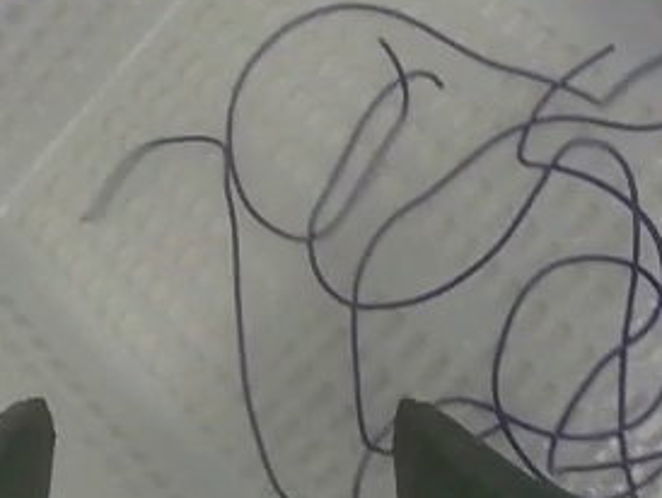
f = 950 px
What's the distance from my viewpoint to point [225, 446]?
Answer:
It's about 30.4 centimeters away.
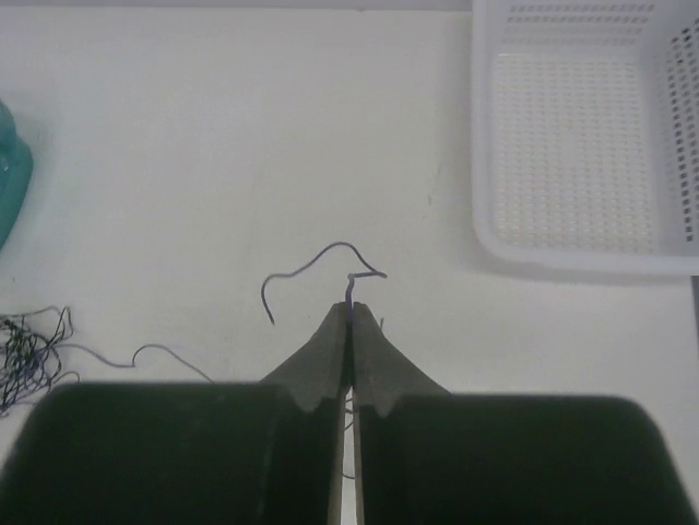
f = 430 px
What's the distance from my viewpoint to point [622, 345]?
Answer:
It's about 47.5 centimeters away.
